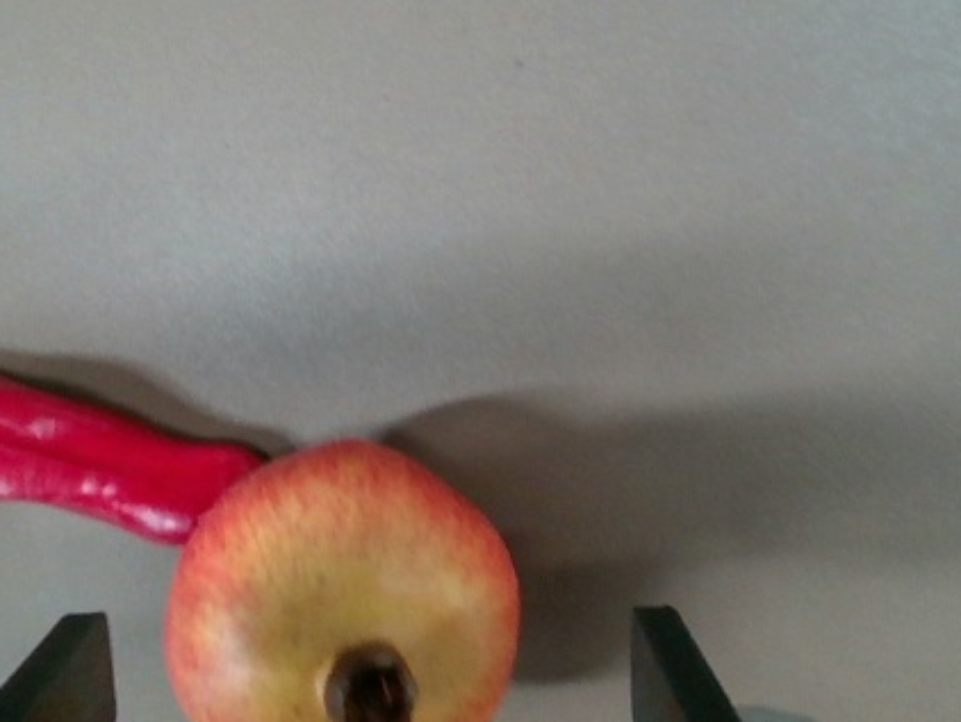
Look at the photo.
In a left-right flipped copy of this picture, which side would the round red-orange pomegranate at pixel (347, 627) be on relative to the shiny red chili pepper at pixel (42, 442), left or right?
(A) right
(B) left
B

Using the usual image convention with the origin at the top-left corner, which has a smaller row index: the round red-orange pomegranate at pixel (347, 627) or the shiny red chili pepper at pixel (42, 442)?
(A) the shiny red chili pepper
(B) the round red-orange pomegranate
A

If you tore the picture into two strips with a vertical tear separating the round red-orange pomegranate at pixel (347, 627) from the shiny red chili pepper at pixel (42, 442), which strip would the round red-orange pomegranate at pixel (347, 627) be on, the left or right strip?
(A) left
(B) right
B

